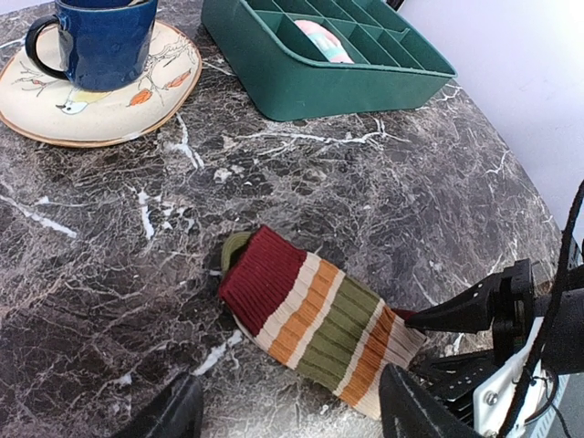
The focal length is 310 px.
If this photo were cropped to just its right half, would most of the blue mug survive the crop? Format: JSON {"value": "no"}
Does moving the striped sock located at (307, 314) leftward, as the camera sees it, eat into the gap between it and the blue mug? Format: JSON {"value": "yes"}
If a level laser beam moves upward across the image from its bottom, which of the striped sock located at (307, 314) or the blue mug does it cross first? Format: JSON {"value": "the striped sock"}
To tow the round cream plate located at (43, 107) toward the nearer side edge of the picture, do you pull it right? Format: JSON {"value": "no"}
